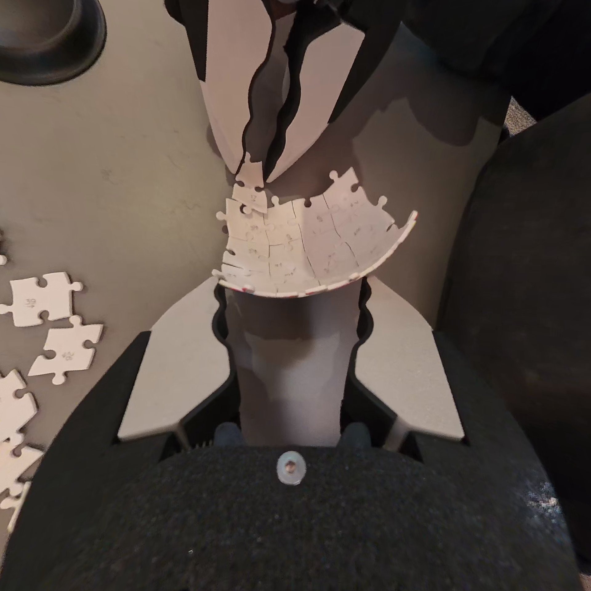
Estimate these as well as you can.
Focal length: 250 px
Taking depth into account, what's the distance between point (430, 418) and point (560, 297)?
roughly 13.9 centimetres
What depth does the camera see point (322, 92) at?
roughly 13.0 centimetres
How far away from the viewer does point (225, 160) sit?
roughly 16.2 centimetres
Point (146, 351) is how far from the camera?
roughly 8.0 centimetres
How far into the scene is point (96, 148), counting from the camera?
roughly 15.8 centimetres
